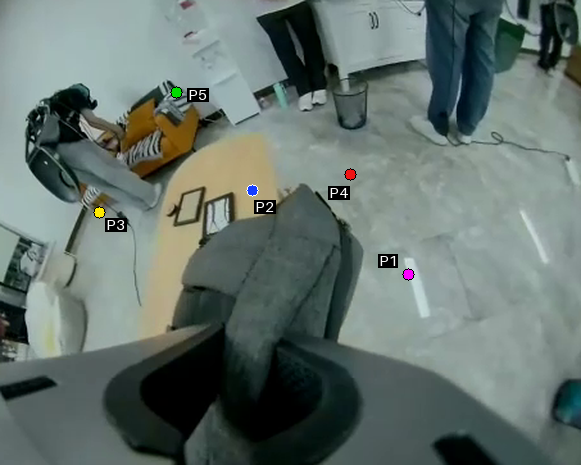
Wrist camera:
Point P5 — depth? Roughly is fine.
1.3m.
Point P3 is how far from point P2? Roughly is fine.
2.7m.
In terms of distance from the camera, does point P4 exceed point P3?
No.
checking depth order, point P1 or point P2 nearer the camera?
Point P2.
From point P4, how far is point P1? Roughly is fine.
0.6m.
